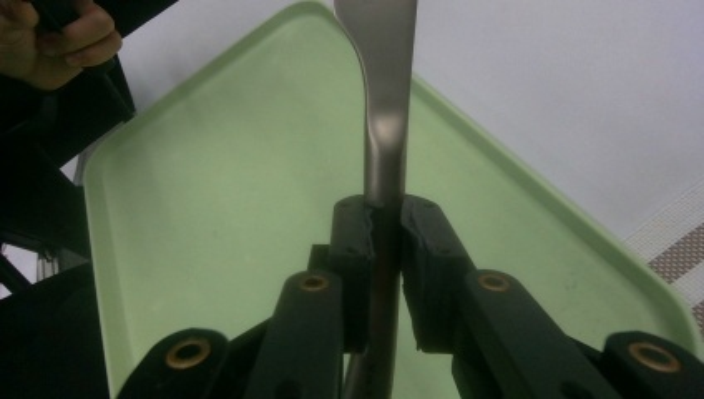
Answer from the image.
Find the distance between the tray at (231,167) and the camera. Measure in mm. 279 mm
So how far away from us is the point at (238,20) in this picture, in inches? 14.7 in
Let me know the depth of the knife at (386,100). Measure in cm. 7.6 cm
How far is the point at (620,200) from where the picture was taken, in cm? 18.1 cm
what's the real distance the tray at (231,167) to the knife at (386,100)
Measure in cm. 22.6 cm
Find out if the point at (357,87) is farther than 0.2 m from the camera yes
